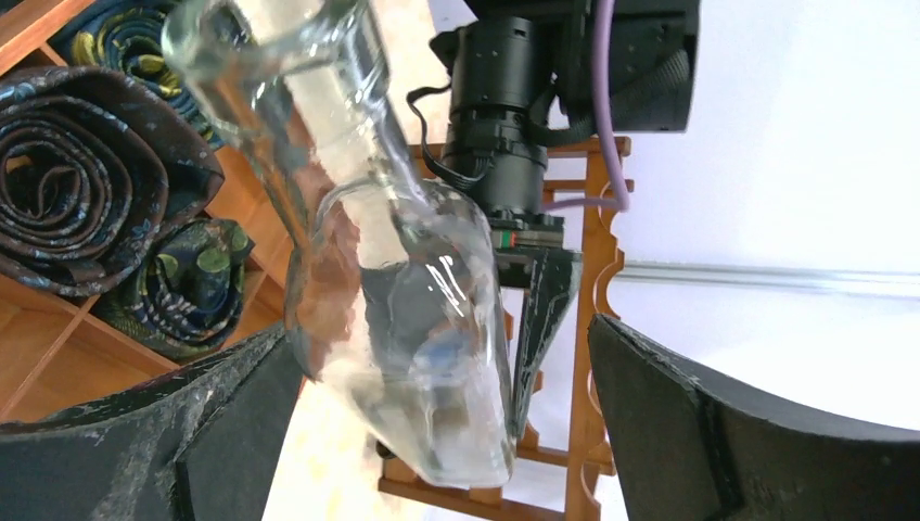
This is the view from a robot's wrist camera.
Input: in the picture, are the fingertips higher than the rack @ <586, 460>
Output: yes
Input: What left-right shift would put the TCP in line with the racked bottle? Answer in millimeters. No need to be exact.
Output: 11 mm left
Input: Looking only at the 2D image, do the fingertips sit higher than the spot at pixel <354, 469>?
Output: yes
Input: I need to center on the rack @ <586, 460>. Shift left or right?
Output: right
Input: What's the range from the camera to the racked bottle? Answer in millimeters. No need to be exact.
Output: 108 mm
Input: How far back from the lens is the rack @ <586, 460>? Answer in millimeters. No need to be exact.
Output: 497 mm
